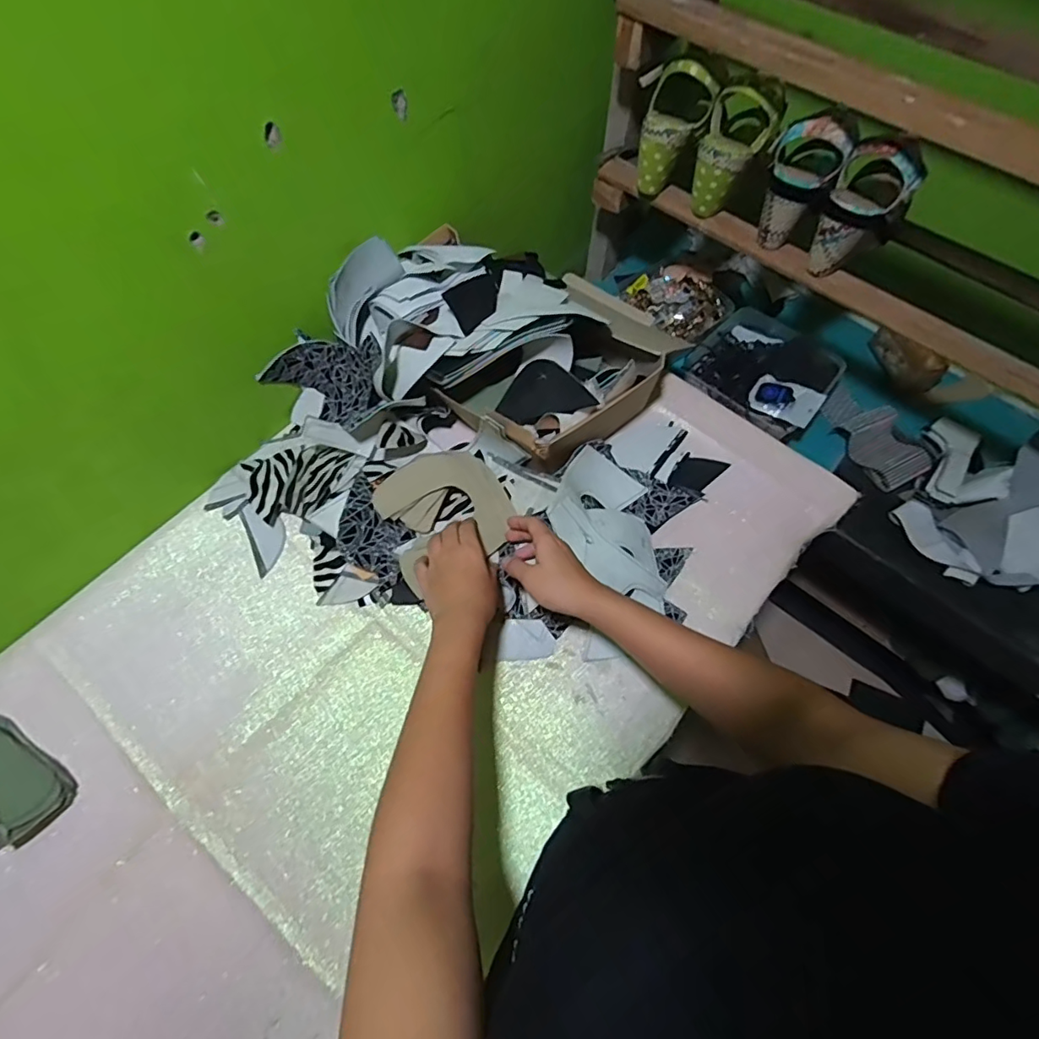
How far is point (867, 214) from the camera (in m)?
0.584
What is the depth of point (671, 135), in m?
0.654
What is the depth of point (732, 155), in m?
0.637
